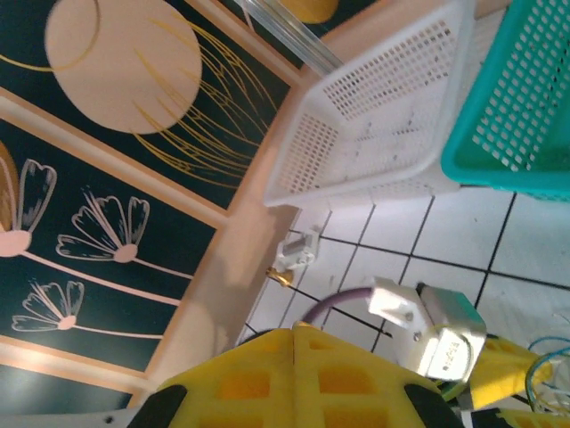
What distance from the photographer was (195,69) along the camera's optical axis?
0.673 metres

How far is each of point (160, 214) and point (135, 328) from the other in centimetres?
21.8

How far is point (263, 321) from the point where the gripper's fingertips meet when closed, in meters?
0.564

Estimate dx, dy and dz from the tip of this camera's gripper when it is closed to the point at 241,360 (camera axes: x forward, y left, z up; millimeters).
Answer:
(-20, 11, 5)

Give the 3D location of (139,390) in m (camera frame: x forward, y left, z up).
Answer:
(0.666, 0.278, -0.329)

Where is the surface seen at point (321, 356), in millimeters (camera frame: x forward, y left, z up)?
(74, -8, -29)

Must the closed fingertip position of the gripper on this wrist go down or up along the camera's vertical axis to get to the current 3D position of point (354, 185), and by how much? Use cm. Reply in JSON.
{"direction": "up", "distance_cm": 7.4}

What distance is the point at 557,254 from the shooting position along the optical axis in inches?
12.30

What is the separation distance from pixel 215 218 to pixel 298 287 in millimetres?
233

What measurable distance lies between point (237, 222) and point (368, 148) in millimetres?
304

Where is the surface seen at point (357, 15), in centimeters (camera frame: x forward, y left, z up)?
(64.9, -13.5, 37.5)

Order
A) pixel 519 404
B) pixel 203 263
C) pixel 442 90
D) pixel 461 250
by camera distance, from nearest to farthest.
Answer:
pixel 519 404 → pixel 461 250 → pixel 442 90 → pixel 203 263

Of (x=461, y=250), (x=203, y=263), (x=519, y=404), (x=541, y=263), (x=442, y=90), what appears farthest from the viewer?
(x=203, y=263)

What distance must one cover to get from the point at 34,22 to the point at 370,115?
1.876 ft

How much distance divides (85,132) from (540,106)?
64.6 centimetres

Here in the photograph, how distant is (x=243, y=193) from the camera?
73.9 centimetres

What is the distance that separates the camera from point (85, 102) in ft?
1.936

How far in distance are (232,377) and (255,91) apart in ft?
2.392

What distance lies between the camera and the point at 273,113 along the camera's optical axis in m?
0.758

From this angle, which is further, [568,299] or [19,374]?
[19,374]

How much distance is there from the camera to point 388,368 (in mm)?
68

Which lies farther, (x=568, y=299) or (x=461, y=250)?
(x=461, y=250)

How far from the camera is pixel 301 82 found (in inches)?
30.87

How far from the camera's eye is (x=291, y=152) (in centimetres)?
65.7

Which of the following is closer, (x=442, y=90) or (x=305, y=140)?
(x=442, y=90)

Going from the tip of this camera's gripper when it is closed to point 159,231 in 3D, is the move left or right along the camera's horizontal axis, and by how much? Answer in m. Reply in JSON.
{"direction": "left", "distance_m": 0.238}

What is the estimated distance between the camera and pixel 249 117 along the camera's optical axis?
2.407 ft
